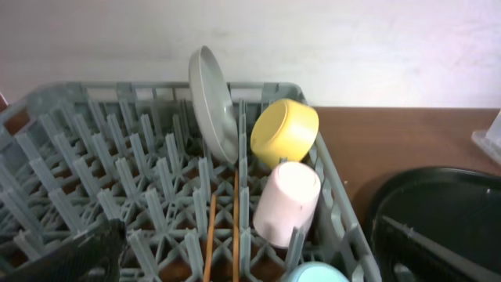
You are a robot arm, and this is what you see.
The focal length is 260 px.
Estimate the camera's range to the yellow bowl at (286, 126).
0.351 metres
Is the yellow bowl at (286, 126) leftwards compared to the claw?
no
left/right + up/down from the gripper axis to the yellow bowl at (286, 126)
0.049 metres right and 0.064 metres down
